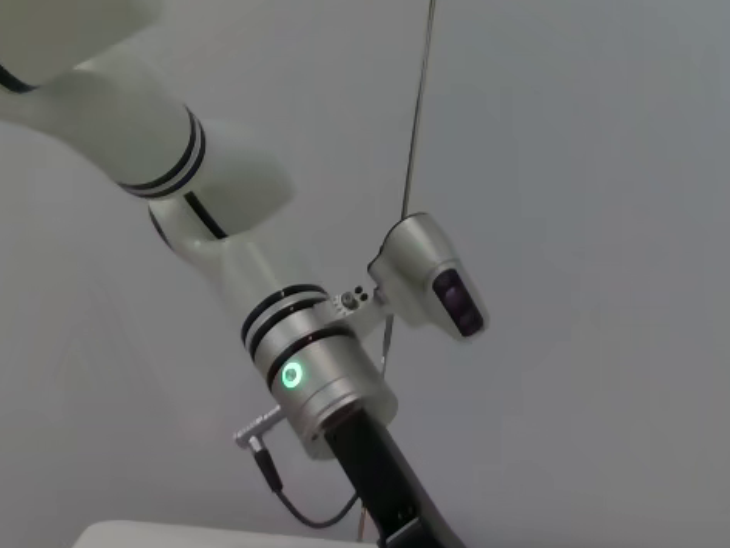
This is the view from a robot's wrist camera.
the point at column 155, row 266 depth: 75.7 cm
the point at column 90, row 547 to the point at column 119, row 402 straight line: 12.6 cm
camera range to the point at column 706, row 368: 77.4 cm
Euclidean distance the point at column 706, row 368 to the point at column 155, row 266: 46.0 cm
